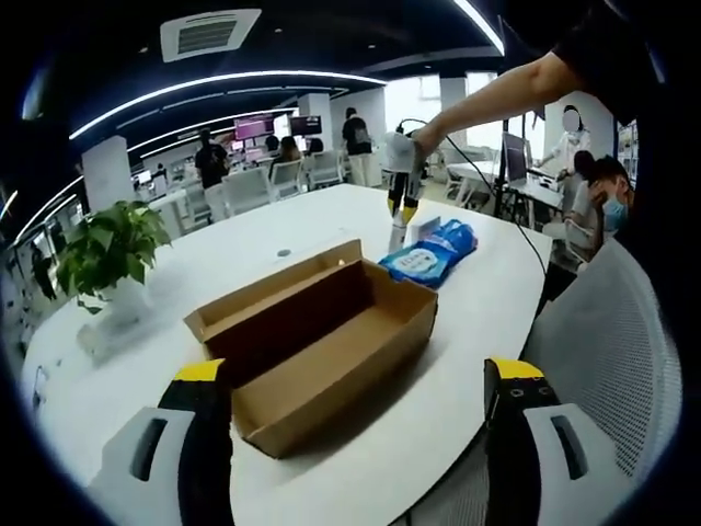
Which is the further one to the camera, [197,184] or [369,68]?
[369,68]

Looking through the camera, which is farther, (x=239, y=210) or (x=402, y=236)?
(x=239, y=210)

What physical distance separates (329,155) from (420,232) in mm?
3116

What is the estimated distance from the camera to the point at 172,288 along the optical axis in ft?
1.619

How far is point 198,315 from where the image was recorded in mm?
343

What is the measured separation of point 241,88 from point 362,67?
277.3 cm

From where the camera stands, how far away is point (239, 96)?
4107 millimetres

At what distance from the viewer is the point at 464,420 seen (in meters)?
0.216

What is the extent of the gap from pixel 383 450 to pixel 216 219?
9.535 feet

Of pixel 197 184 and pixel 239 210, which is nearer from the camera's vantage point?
pixel 239 210

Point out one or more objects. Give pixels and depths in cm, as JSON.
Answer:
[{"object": "open shoe box", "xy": [313, 341], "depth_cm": 35.0}]

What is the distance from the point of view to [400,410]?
0.245 meters

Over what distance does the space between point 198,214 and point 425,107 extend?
5115 millimetres

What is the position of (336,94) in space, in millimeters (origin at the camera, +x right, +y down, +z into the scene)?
(-679, -5074, 5711)

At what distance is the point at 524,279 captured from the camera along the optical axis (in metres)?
0.443

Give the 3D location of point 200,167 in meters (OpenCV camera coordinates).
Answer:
(-1.849, -1.105, 2.083)

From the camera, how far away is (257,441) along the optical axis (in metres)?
0.150

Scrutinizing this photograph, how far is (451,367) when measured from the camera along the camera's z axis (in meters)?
0.291
